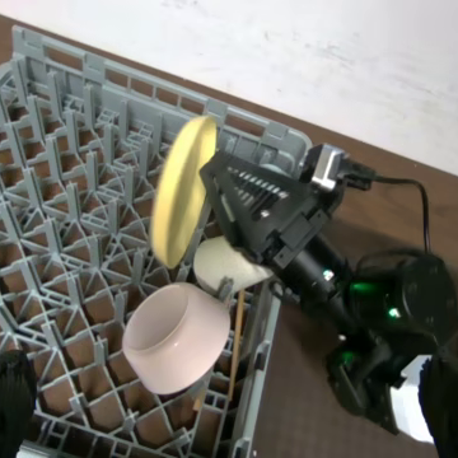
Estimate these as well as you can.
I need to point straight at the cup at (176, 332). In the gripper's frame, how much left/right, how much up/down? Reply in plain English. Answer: The sideways and vertical offset from the gripper's axis to the cup at (176, 332) is 44mm left and 190mm down.
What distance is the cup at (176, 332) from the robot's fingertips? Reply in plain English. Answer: Right now, the cup at (176, 332) is 310mm from the gripper tips.
